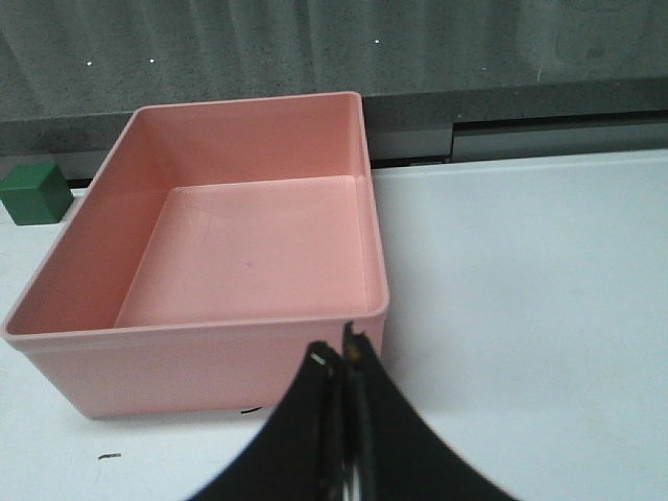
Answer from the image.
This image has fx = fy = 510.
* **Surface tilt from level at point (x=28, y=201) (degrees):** 89
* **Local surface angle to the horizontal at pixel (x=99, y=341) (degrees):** 88
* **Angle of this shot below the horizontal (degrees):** 41
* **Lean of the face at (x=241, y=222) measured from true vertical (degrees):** 90
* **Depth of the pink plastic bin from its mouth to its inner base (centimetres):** 10
